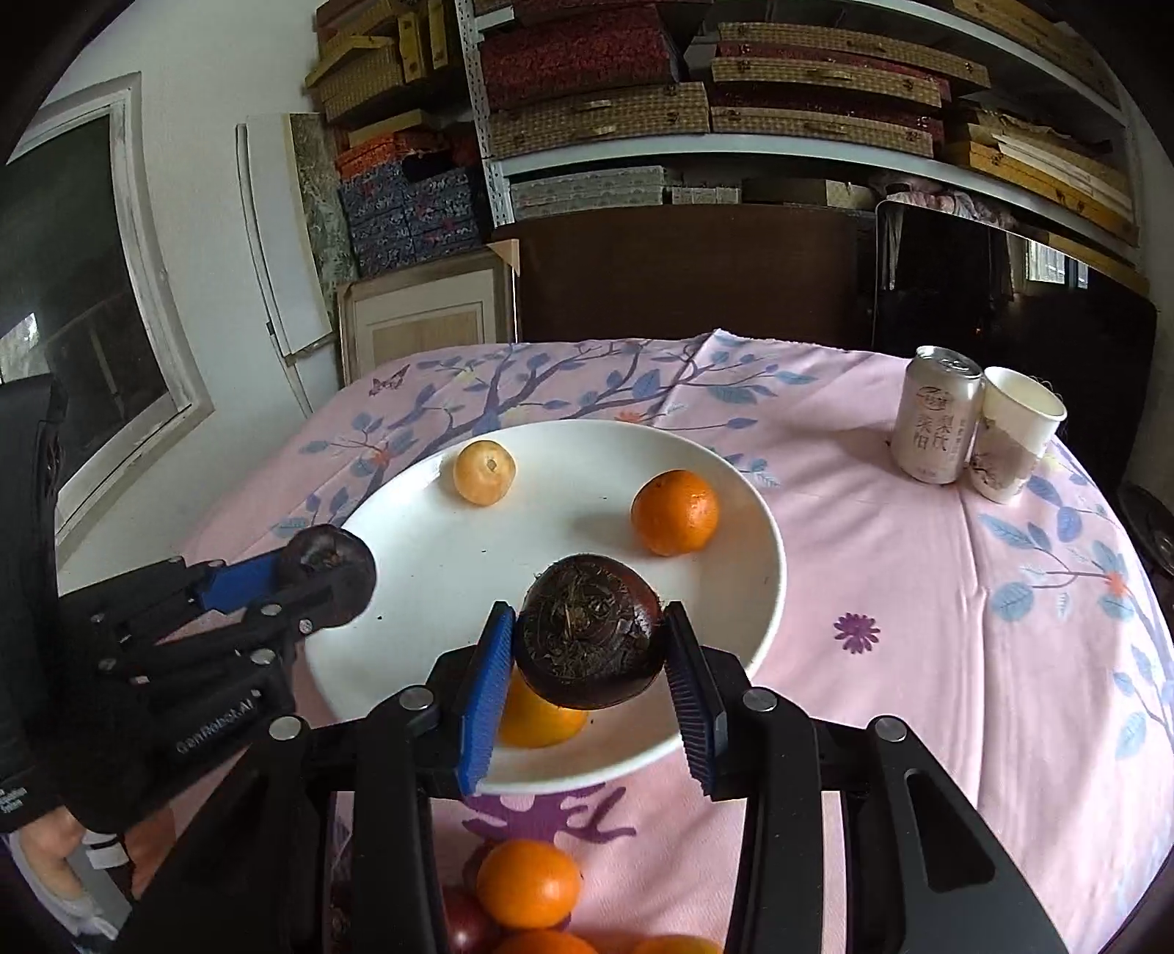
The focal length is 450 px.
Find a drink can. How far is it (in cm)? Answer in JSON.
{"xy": [939, 409], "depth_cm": 23.3}
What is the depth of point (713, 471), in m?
0.264
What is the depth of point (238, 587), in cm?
13.8
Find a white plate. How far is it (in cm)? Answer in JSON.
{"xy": [446, 555], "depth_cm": 27.2}
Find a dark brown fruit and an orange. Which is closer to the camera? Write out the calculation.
Dark brown fruit: pixel (588, 647), depth ≈ 10.8 cm
Orange: pixel (674, 508), depth ≈ 22.6 cm
Compare the depths: 10.8 < 22.6
Closer to the camera: dark brown fruit
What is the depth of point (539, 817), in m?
0.150
